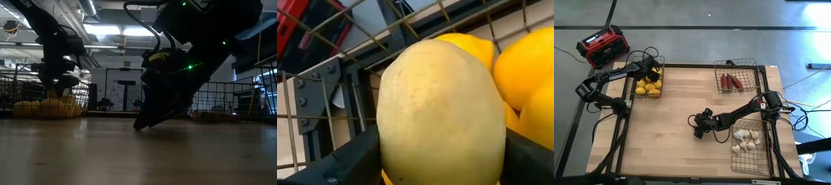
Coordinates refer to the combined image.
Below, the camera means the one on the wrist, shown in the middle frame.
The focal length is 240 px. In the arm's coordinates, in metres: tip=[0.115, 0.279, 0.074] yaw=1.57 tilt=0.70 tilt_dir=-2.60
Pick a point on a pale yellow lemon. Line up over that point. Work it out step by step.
Pale yellow lemon: pixel (441, 126)
Spot straight below the gripper: (440, 135)
Offset right in the picture ≈ 0.011 m
Offset up in the picture ≈ 0.001 m
Picture right, in the arm's axes = (cos(yaw), sin(yaw)) = (cos(1.57), sin(1.57)) = (0.001, 1.000)
Picture up, in the arm's axes = (-sin(yaw), cos(yaw)) = (-1.000, 0.001)
Move = offset right · picture right + offset up · picture up = 0.011 · (0.001, 1.000) + 0.001 · (-1.000, 0.001) = (-0.001, 0.011) m
Target = tip + move = (0.115, 0.279) + (-0.001, 0.011) = (0.114, 0.290) m
Length of the move = √((-0.001)² + 0.011²) = 0.011 m
Already lined up (within 0.02 m)? 0.011 < 0.02, so yes
